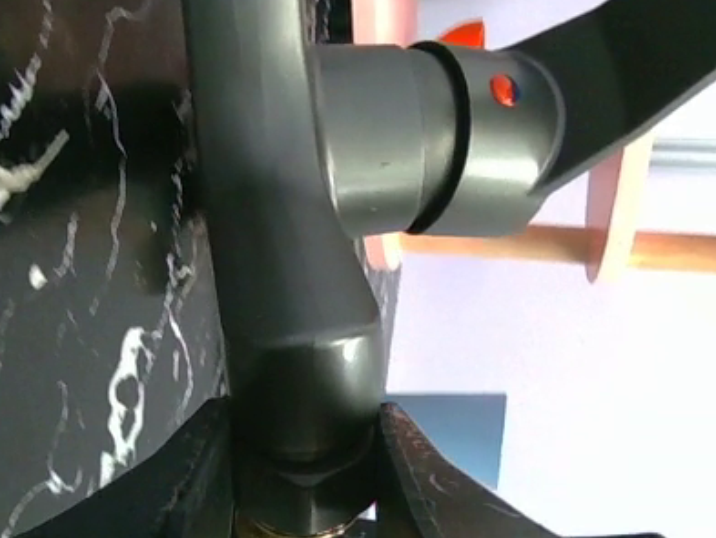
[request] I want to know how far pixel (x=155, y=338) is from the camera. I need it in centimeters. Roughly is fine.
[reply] 24 cm
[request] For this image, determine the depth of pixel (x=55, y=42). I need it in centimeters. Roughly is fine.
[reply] 18 cm
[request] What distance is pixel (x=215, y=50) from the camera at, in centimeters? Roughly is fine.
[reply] 13 cm
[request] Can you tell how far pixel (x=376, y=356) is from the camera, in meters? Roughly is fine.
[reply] 0.13 m
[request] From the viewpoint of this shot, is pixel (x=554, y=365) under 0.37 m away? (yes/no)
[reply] no
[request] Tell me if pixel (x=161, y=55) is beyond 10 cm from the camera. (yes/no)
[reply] yes
